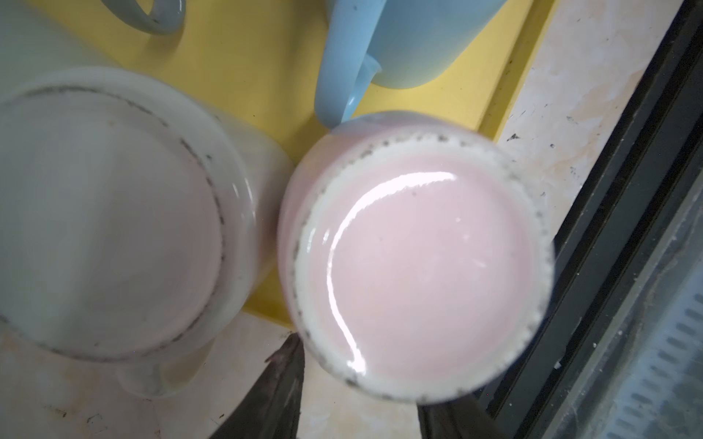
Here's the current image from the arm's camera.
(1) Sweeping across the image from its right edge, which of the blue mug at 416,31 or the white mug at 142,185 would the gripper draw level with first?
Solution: the blue mug
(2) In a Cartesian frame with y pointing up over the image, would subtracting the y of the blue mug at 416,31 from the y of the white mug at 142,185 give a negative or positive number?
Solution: negative
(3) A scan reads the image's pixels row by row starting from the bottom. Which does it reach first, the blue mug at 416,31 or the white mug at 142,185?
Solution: the white mug
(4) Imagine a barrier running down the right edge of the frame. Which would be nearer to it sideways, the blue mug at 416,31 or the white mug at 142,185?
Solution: the blue mug
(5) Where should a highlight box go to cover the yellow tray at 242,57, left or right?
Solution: left
